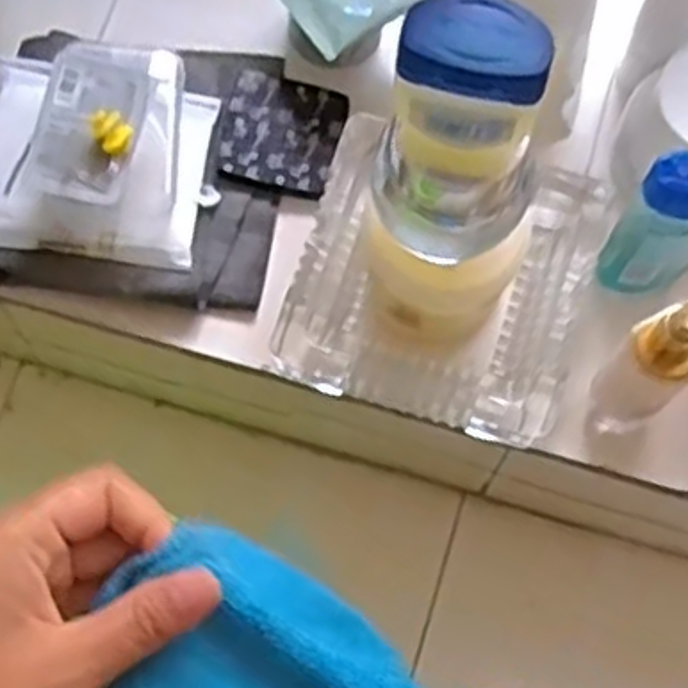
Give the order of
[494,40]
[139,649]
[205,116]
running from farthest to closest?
[205,116]
[494,40]
[139,649]

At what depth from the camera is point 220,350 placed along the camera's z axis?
0.57m

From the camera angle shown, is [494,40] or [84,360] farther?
[84,360]

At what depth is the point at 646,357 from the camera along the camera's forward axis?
487 millimetres

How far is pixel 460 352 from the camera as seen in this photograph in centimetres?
56.4

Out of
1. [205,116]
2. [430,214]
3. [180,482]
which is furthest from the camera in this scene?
[180,482]

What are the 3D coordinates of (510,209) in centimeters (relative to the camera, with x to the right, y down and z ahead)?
(7.3, -5.8, 46.7)

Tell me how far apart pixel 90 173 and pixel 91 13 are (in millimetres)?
147

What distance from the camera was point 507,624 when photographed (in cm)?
61.6

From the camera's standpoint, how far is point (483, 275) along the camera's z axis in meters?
0.51

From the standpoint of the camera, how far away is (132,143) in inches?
21.61

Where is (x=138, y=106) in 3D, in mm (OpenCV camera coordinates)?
(-105, -121, 557)

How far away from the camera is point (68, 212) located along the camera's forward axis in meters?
0.57

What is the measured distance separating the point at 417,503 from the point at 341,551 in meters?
0.06

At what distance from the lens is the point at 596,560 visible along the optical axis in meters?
0.63

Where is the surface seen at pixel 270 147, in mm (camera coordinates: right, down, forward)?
(-41, -107, 597)

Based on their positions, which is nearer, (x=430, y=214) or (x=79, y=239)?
(x=430, y=214)

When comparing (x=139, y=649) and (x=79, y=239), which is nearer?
(x=139, y=649)

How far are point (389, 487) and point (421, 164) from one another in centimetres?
25.6

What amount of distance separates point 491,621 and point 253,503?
0.537ft

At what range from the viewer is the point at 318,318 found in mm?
559

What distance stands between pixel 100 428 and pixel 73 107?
0.21m

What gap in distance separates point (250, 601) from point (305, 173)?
0.32 meters
